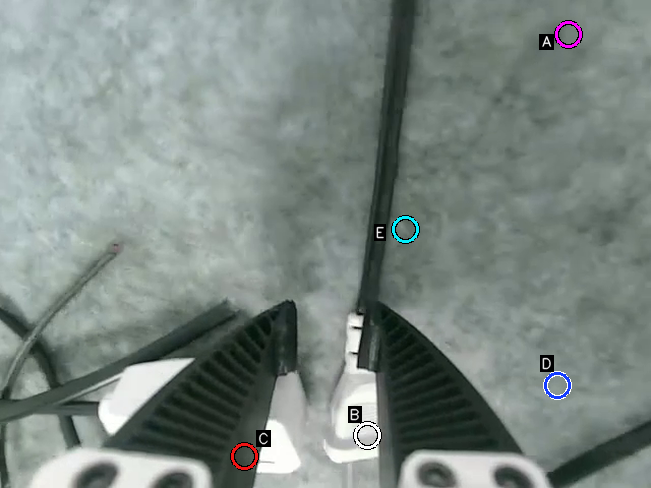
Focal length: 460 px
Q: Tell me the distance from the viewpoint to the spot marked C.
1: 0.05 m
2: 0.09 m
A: 2
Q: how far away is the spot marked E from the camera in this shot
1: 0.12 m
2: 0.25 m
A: 1
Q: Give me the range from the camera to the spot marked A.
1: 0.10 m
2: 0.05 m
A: 1
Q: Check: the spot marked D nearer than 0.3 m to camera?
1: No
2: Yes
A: 2
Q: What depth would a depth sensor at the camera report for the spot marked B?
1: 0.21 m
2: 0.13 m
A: 2
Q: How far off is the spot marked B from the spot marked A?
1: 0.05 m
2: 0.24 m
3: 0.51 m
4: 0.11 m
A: 4
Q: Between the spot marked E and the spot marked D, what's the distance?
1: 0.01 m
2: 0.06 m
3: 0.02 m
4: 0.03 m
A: 2
